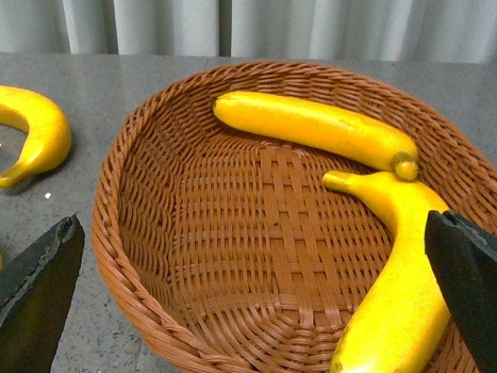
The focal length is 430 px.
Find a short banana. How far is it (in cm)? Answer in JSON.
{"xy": [351, 134], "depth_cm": 34.2}
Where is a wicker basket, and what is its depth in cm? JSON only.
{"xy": [241, 266], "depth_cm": 27.5}
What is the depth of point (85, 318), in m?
0.255
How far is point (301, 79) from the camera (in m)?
0.416
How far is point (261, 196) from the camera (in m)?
0.335
